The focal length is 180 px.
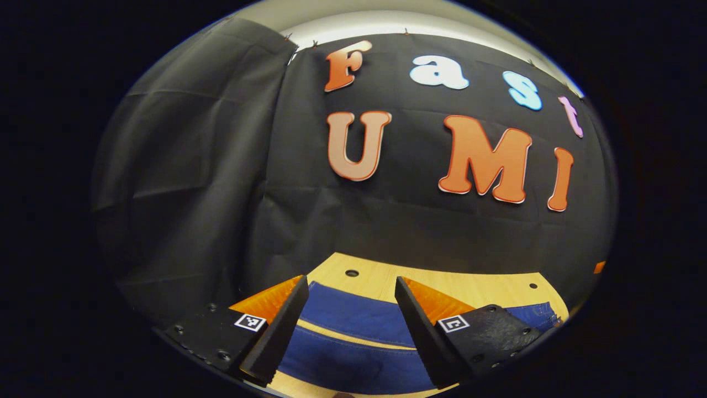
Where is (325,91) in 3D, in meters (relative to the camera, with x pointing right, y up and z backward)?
(-0.138, 0.642, -0.718)

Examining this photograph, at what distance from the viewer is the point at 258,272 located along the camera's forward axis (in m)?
0.873

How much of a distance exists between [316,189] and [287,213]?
22.7cm

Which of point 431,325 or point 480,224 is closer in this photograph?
point 431,325

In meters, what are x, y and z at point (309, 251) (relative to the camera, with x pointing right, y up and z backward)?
(-0.247, -0.307, -0.942)

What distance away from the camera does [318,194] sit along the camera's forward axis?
86.3cm

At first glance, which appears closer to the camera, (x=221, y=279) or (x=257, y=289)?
(x=221, y=279)

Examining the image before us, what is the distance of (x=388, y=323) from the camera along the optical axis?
41.9 centimetres

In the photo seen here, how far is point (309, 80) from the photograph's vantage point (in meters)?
0.714

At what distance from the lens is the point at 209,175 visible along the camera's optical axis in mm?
583

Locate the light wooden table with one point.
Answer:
(381, 276)

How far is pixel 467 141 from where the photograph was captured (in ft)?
1.730

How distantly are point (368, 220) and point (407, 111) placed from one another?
0.558 meters

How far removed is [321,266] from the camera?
30.73 inches

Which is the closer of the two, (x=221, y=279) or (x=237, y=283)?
(x=221, y=279)

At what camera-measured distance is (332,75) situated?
2.239 feet

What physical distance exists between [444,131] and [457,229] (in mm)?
452

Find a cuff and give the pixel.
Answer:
(544, 315)

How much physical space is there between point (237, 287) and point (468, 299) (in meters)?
1.190
